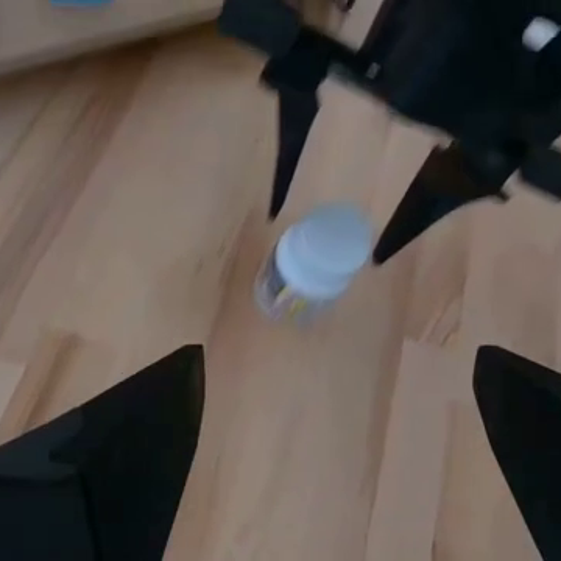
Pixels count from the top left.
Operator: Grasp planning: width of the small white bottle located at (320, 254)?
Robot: Roughly 47 mm.
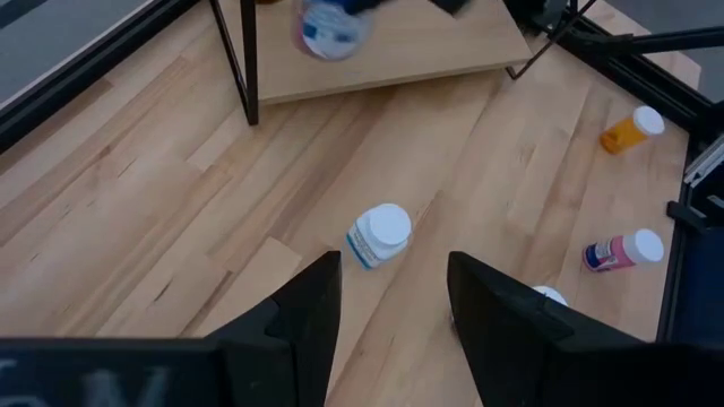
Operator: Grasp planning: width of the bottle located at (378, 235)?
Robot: Roughly 48 mm.
